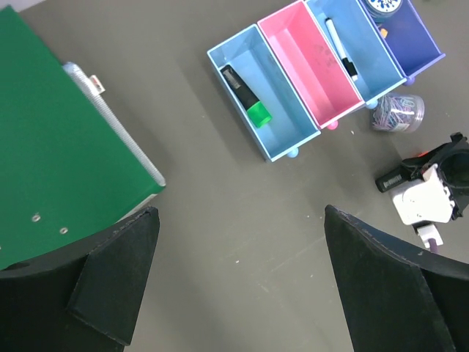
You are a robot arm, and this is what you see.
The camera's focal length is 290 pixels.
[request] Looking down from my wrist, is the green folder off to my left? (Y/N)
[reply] Y
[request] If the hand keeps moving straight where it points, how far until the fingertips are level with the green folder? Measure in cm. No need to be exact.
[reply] around 13 cm
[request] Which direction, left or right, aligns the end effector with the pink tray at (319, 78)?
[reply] right
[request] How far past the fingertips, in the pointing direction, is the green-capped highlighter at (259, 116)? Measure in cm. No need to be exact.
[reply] around 26 cm
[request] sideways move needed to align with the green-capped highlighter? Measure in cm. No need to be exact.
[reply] 3 cm right
